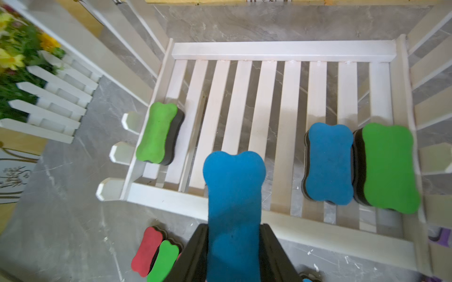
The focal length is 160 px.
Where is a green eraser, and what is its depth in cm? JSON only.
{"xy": [157, 132], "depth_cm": 18.3}
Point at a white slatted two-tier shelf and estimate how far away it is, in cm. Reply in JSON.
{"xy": [284, 51], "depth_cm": 20.2}
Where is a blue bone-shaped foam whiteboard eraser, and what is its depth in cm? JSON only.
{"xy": [234, 185], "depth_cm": 9.3}
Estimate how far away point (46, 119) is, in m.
0.357
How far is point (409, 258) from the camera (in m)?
0.125
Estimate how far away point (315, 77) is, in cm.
19.1
